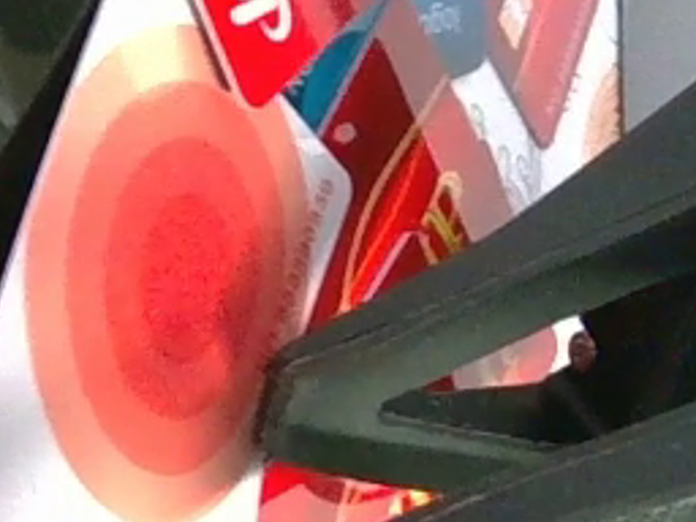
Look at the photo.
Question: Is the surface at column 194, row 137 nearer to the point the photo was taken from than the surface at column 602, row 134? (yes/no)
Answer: yes

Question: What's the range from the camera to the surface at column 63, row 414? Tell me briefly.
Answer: The surface at column 63, row 414 sits about 11.1 centimeters away.

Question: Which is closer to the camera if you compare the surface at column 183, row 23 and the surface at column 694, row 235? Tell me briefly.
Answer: I'd say the surface at column 183, row 23.

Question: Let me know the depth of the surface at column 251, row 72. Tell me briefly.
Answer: 13.3 centimeters, roughly.

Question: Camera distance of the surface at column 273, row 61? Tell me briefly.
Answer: That's 13.7 centimeters.

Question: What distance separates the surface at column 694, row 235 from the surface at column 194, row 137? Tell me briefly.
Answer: It's about 6.4 centimeters.

